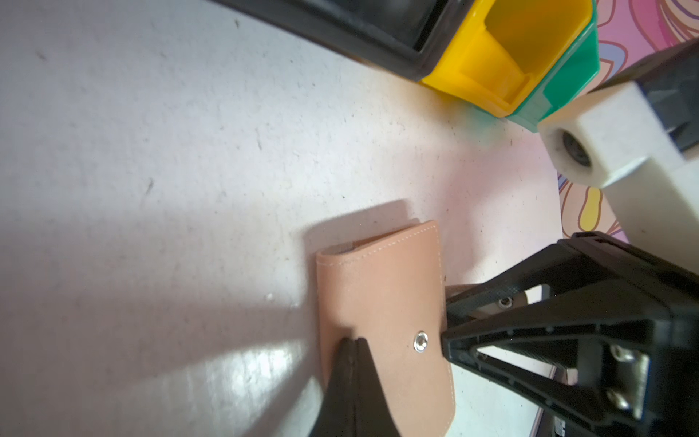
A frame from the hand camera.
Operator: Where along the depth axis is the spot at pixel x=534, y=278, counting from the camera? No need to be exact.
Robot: Approximately 0.14 meters.
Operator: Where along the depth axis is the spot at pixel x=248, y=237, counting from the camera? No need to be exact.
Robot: Approximately 0.08 meters.
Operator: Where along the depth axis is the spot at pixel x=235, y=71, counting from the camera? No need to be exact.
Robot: Approximately 0.08 meters.
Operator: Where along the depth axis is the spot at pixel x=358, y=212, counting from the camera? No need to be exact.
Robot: Approximately 0.11 meters.
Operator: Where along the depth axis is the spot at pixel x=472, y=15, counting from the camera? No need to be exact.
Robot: Approximately 0.09 meters.
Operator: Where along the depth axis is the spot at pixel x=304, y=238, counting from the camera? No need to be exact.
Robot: Approximately 0.09 meters.
